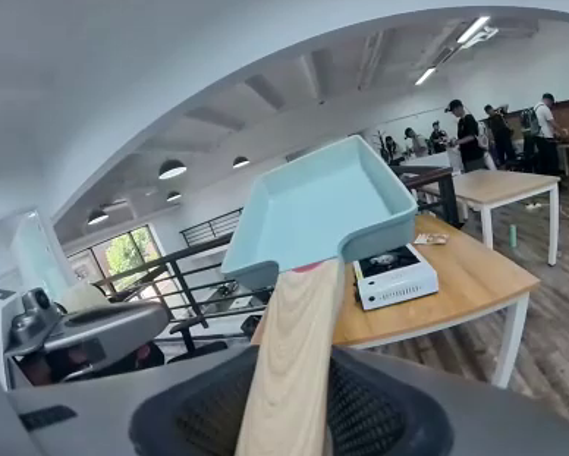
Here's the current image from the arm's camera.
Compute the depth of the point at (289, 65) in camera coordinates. roughly 4.08m
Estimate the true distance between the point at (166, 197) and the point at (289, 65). roughly 5.27m
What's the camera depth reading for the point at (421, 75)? roughly 4.60m
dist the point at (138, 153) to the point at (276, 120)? roughly 3.97m
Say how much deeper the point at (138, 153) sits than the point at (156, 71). roughly 3.20m
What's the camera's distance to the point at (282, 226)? roughly 0.23m
